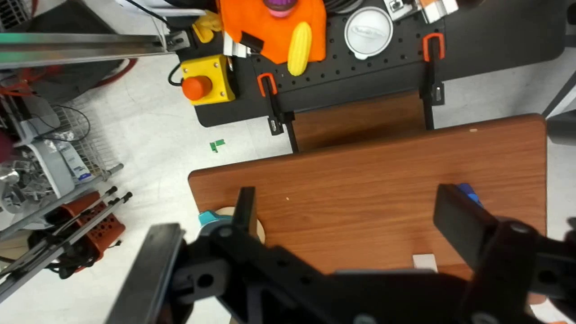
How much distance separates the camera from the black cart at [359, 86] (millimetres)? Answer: 558
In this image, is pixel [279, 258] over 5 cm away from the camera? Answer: yes
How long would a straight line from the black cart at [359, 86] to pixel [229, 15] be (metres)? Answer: 0.236
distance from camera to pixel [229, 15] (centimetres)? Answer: 49.0
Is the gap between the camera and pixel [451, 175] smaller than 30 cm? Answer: no
